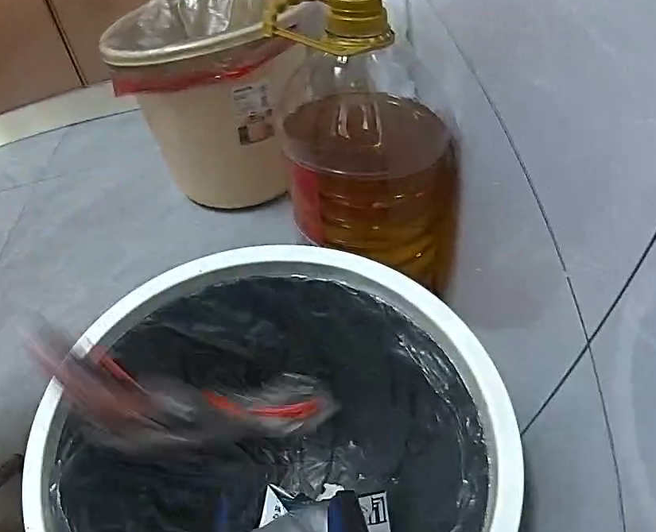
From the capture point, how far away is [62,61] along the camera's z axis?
834 millimetres

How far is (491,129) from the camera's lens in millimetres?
326

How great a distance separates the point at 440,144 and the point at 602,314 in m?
0.264

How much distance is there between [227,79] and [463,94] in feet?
0.870

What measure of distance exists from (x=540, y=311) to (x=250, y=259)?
16.5 centimetres

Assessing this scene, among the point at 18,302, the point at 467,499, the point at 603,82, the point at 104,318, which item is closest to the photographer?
the point at 603,82

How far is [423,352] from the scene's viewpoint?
10.28 inches

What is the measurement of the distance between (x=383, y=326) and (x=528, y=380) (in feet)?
0.306

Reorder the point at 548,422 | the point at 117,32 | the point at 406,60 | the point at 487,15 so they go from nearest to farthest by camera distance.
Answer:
the point at 548,422 < the point at 487,15 < the point at 406,60 < the point at 117,32

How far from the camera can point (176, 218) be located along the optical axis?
71.4cm

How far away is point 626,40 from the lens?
14.2 centimetres

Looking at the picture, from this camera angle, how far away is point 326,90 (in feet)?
1.389

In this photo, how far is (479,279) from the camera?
1.268ft

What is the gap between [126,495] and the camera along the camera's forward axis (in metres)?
0.249

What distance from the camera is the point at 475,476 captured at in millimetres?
216

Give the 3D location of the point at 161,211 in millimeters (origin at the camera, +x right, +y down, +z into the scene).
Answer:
(-253, -91, 728)

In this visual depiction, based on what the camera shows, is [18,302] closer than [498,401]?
No

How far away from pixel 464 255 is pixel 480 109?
142 millimetres

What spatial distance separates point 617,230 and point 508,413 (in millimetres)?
98

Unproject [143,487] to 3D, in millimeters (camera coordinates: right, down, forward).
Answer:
(-115, 135, 267)

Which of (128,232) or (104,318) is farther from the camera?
(128,232)

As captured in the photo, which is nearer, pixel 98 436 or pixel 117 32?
pixel 98 436

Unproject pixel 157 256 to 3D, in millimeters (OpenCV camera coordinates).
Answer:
(-237, -20, 666)
